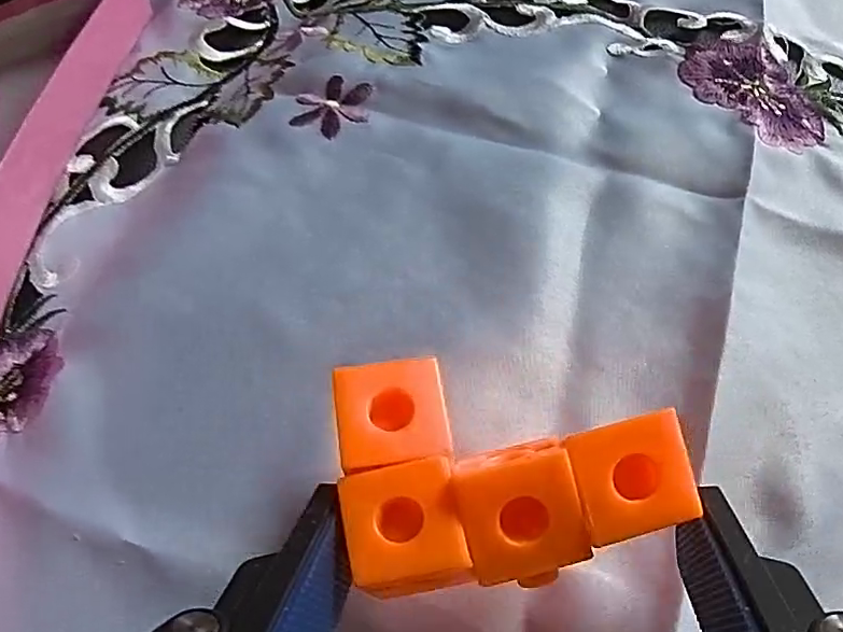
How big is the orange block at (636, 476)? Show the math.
True size ≈ 1.9 cm
Opposite edges: (579, 493), (689, 461)
Apparent size = √((689 - 579)² + (493 - 461)²) = 115 px
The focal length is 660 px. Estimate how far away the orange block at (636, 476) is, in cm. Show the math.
Depth = focal length · true size / apparent size = 660 · 1.9 / 115 = 10.9 cm
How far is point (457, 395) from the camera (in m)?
0.154
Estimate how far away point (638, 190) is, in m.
0.191
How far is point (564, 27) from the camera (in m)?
0.234
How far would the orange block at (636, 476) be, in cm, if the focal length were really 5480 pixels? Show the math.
Depth = focal length · true size / apparent size = 5480 · 1.9 / 115 = 90.5 cm
